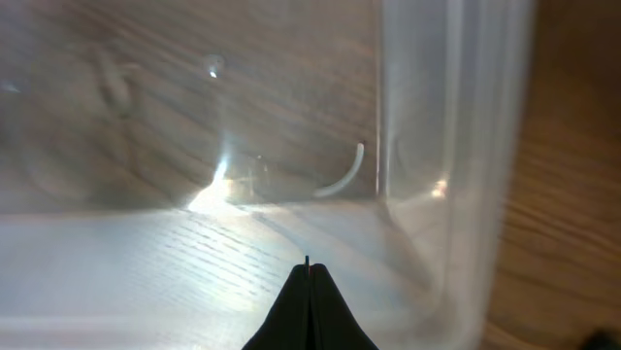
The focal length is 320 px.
The spot at (396, 256) — depth (m)? Just the number.
0.185
camera to the spot at (266, 287) distance pls
(in m) Just the number.
0.198
From the camera, how far is the spot at (325, 198) (m)? Just the number.
0.180
From where the camera sits, does the spot at (37, 200) lie nearer than the spot at (607, 111)? Write 1 for yes and 0 for no.
0
